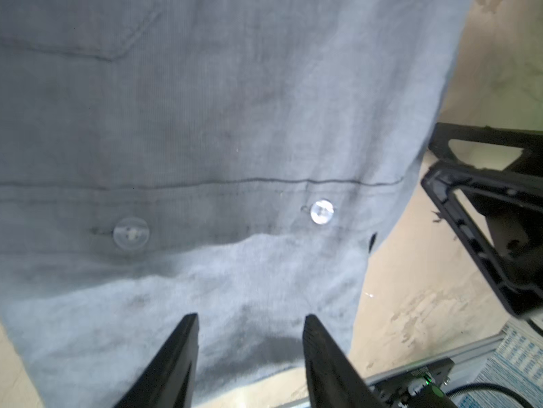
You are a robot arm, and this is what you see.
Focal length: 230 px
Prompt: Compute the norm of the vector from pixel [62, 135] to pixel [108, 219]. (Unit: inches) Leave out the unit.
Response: 1.4

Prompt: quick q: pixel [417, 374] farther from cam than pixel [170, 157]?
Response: Yes.

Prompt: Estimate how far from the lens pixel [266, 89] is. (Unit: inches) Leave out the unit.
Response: 4.0

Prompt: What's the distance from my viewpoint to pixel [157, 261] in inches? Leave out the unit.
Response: 4.5

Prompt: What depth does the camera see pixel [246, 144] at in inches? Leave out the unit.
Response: 4.2

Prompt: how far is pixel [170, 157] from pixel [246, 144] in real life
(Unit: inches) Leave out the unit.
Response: 1.4

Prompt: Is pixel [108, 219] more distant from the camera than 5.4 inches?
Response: No.

